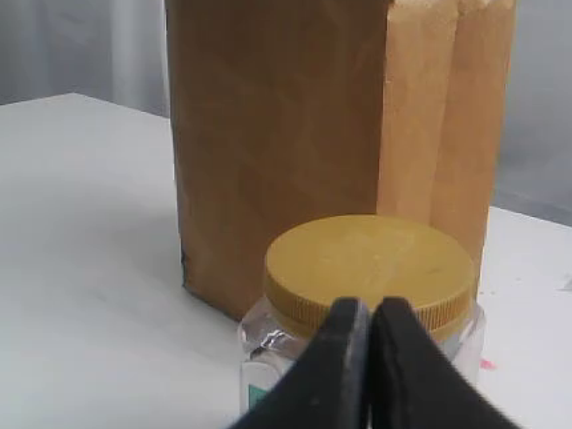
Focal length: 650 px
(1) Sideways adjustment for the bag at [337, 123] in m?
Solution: Left 0.012 m
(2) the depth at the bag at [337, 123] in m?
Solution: 0.391 m
